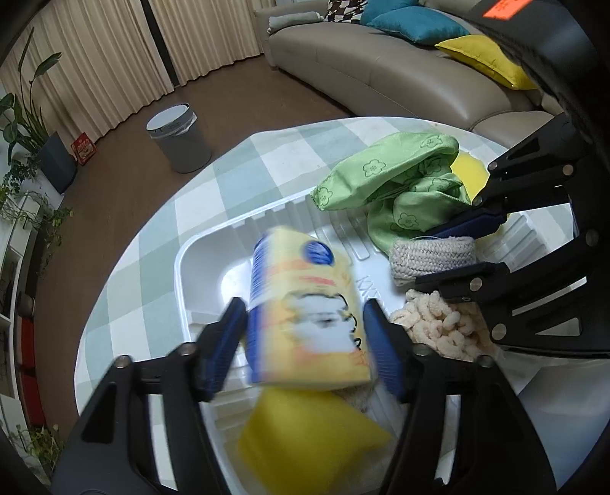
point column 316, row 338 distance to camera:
3.5 inches.
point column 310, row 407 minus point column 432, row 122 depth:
-6.4 inches.
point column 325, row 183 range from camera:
6.1 inches.
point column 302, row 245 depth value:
4.5 inches.
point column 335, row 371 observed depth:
3.2 inches.
